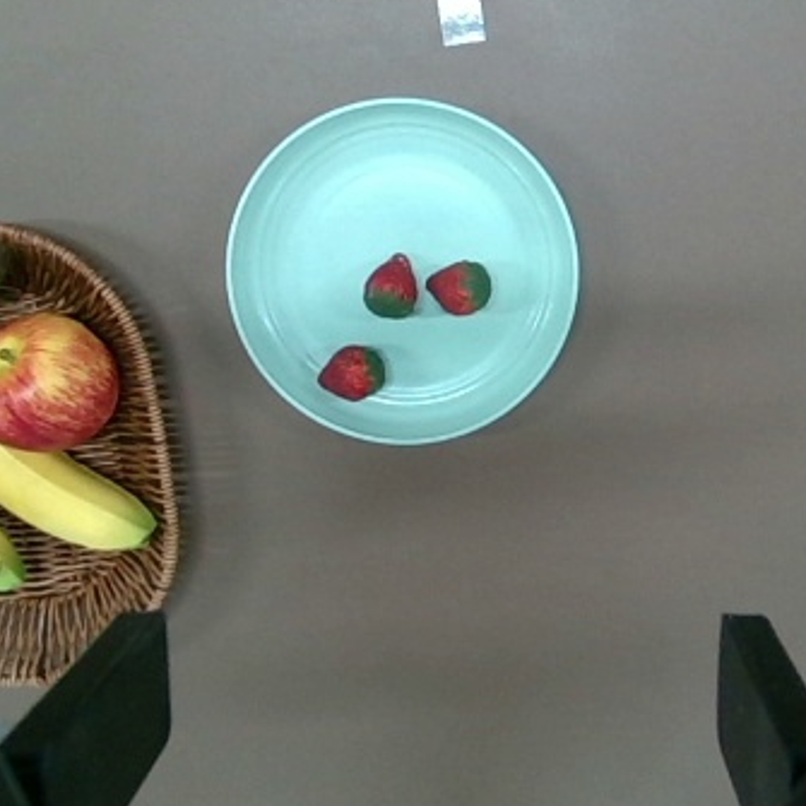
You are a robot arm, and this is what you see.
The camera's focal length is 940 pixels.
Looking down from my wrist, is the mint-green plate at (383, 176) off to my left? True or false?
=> true
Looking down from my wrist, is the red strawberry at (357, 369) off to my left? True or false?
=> true
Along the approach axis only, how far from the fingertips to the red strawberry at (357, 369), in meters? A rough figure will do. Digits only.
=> 0.36
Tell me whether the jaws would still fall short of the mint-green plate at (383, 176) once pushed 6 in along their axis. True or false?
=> true
